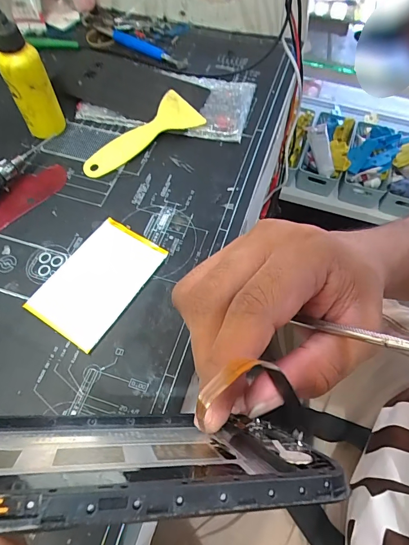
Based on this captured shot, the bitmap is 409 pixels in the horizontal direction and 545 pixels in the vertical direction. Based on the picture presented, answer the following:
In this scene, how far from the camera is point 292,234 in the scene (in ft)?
0.548

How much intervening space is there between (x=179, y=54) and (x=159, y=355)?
0.345 metres

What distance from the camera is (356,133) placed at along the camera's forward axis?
96.3 centimetres

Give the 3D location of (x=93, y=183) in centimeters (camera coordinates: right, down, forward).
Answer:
(-10.1, -8.1, 33.3)

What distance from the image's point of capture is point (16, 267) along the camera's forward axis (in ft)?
0.958

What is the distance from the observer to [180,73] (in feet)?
1.303

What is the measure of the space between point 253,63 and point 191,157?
15.1 cm

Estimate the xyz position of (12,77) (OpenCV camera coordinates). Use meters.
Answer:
(-0.158, -0.161, 0.300)

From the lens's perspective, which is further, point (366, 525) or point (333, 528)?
point (333, 528)

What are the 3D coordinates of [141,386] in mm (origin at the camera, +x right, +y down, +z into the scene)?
(-43, 78, 249)

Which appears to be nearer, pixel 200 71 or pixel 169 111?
pixel 169 111

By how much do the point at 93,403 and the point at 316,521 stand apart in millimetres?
271

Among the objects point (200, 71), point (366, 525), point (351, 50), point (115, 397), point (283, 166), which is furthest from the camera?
point (351, 50)

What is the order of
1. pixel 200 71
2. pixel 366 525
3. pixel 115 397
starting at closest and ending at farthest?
pixel 115 397, pixel 366 525, pixel 200 71

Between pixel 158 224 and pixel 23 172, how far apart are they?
142mm

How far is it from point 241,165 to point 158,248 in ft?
0.406

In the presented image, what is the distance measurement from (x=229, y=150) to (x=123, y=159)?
102mm

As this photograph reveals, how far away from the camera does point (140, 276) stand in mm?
288

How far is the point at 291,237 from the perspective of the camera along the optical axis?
166 millimetres

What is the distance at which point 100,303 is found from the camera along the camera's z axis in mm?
275

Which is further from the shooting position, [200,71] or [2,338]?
[200,71]

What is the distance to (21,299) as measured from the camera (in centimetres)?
27.9

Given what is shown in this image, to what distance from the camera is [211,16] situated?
0.432 meters
